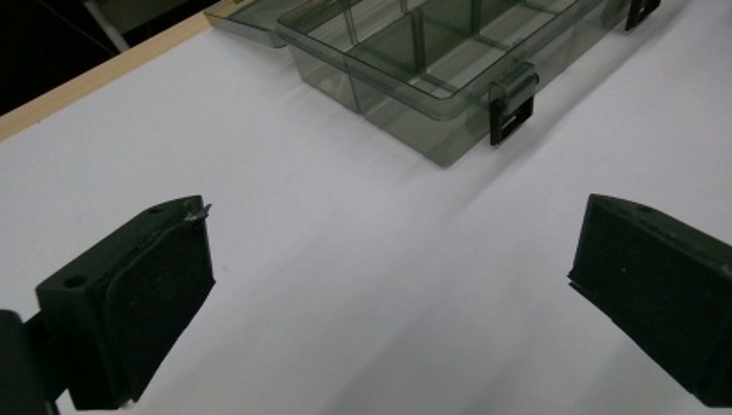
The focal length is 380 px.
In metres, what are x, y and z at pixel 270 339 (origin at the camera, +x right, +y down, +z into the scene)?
(-0.037, 0.051, 0.144)

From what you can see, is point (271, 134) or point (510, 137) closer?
point (510, 137)

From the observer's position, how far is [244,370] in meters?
0.14

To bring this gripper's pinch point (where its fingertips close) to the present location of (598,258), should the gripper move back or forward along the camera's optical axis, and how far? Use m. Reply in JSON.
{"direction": "back", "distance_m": 0.041}

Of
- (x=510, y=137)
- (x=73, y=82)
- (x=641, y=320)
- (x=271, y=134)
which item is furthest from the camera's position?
(x=73, y=82)

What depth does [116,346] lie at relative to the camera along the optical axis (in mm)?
61

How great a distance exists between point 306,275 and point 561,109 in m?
0.15

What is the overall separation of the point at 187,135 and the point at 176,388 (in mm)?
152

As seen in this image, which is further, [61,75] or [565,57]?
[61,75]

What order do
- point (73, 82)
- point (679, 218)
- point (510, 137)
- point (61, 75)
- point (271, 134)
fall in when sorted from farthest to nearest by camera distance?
1. point (61, 75)
2. point (73, 82)
3. point (271, 134)
4. point (510, 137)
5. point (679, 218)

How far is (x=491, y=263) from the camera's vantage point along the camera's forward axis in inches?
5.73

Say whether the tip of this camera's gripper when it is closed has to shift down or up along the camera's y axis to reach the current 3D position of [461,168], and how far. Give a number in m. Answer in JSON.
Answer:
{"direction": "up", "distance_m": 0.020}

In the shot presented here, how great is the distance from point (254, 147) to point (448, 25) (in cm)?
13.2

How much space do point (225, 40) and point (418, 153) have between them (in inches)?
8.30

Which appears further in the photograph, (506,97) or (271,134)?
(271,134)

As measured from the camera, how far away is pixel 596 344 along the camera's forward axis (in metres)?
0.12

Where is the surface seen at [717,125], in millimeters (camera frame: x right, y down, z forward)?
(156, -36, 165)

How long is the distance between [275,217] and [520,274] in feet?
0.36

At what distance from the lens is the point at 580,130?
0.582 ft

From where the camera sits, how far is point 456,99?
14.7cm

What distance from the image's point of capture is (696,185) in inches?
5.87

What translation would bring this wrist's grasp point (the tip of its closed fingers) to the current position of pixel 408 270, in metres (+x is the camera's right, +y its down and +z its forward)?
(0.007, 0.023, 0.039)

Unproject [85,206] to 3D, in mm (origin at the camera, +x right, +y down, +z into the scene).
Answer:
(-159, -1, 211)

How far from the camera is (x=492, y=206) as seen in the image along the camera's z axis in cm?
16.1

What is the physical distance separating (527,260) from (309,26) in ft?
0.60

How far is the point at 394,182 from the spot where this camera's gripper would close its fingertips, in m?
0.07

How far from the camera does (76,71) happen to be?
149.8 centimetres
